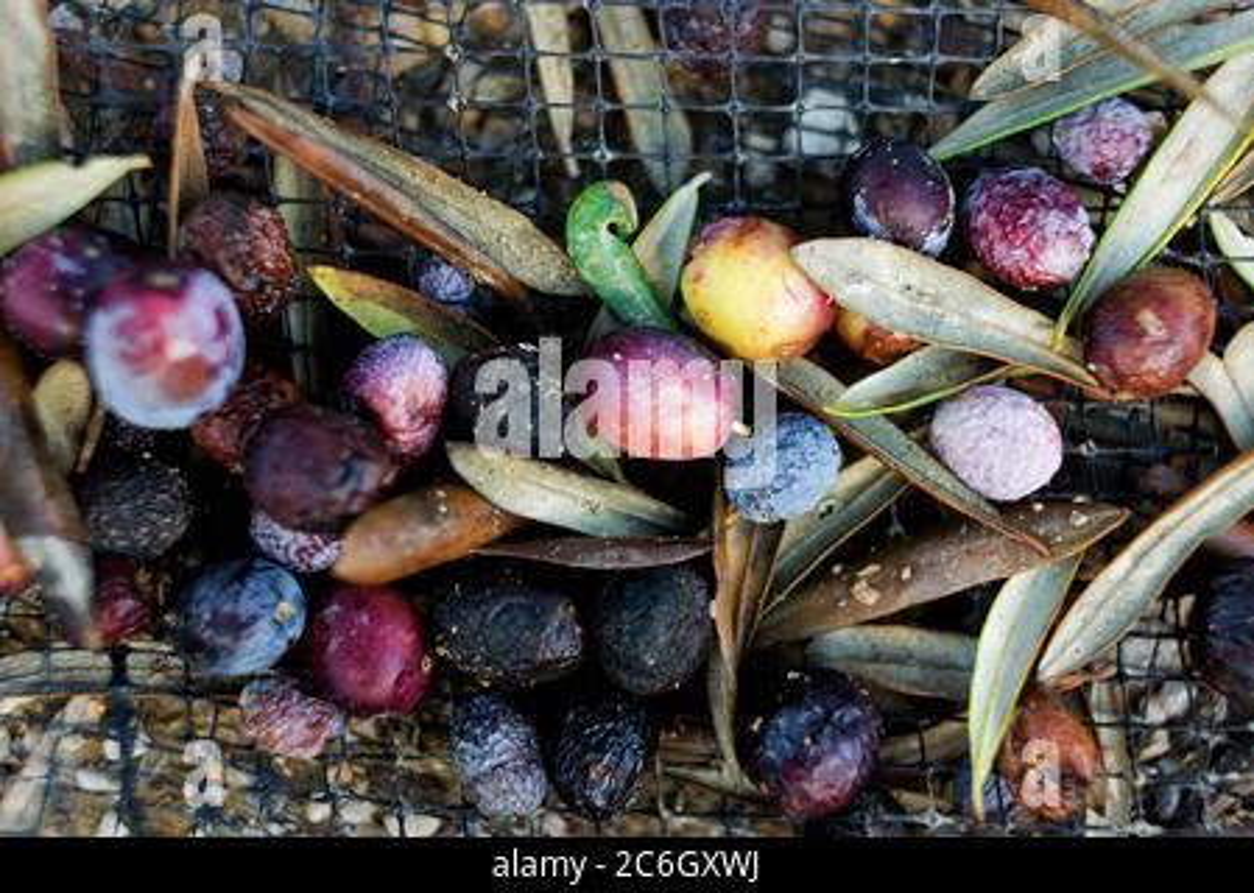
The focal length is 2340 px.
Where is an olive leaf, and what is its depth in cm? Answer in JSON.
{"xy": [411, 196], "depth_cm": 32.6}
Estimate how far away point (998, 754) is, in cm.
33.1
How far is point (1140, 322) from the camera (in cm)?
31.8
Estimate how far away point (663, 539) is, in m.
0.321
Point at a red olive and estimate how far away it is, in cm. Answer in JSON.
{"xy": [1149, 333], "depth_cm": 31.8}
